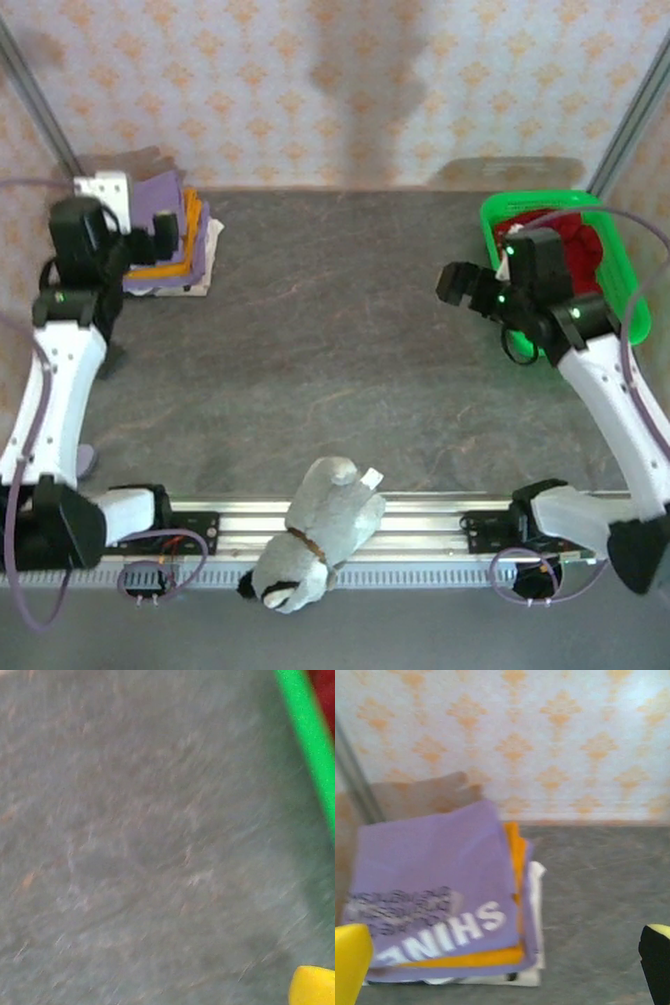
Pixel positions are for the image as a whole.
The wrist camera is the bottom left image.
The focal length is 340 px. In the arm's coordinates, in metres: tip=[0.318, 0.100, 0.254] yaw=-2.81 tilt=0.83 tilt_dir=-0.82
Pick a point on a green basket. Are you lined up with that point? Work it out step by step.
Green basket: at (325, 779)
Going straight down, the gripper lands at: (227, 962)
Offset right in the image ≈ 0.084 m
Offset up in the image ≈ 0.118 m
Image right, in the arm's axes = (cos(yaw), sin(yaw)) = (cos(-2.81), sin(-2.81)) = (-0.946, -0.326)
Image up, in the arm's axes = (-sin(yaw), cos(yaw)) = (0.326, -0.946)
Move = offset right * image right + offset up * image up = 0.084 * (-0.946, -0.326) + 0.118 * (0.326, -0.946) = (-0.041, -0.139) m
Target = tip + move = (0.318, 0.100) + (-0.041, -0.139) = (0.277, -0.039) m
Length of the move = sqrt((-0.041)^2 + (-0.139)^2) = 0.145 m
Lined up (within 0.02 m)? 0.145 >= 0.02, so no
